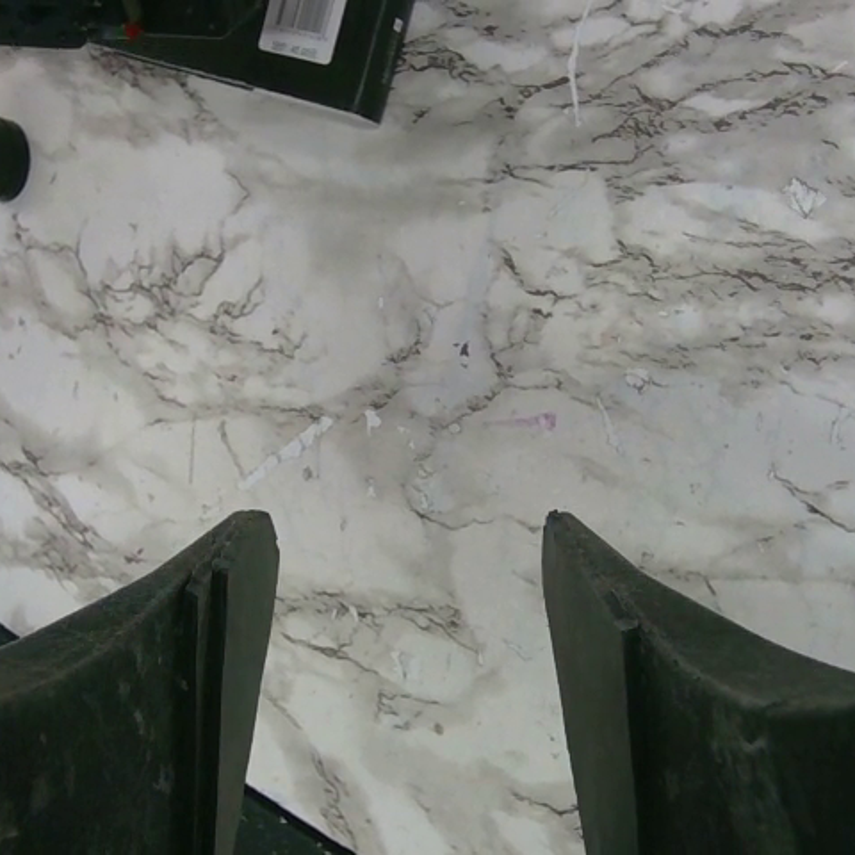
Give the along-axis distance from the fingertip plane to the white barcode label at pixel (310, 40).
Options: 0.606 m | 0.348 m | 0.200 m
0.200 m
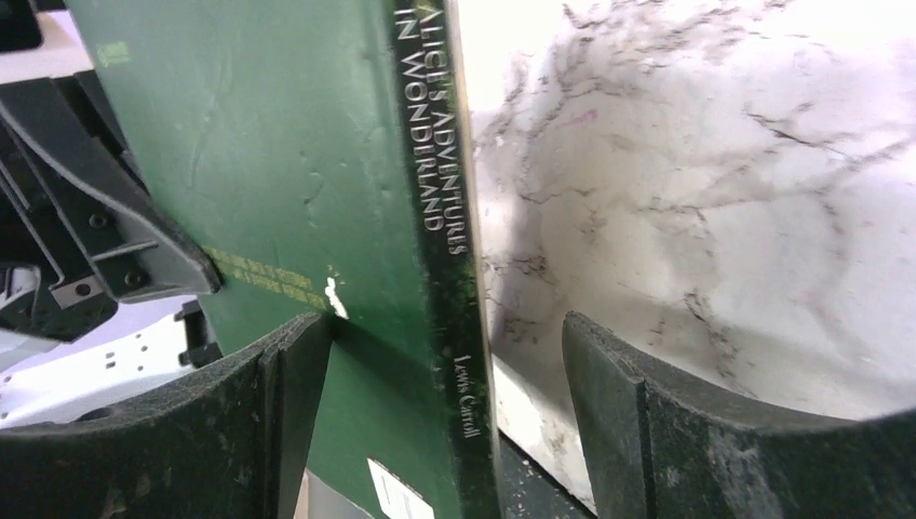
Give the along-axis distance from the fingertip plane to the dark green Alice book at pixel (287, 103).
0.021 m
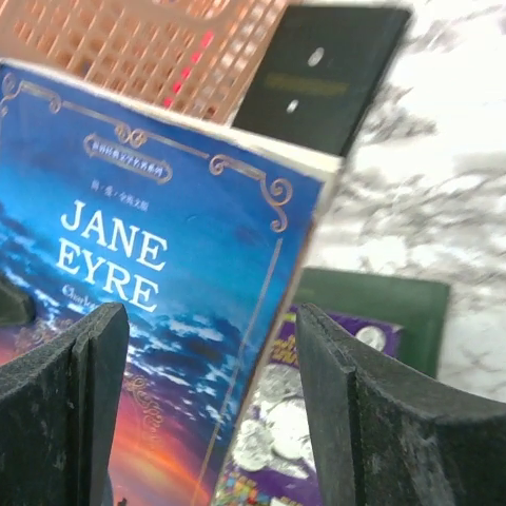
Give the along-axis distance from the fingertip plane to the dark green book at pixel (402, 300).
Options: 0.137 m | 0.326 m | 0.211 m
0.137 m
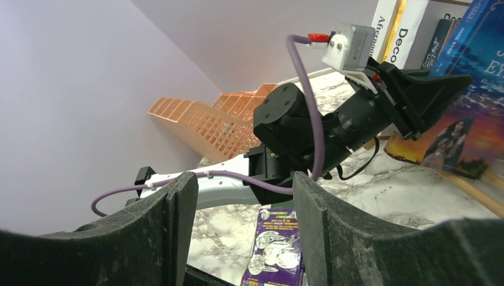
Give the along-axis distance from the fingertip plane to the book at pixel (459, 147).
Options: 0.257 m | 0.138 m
0.138 m
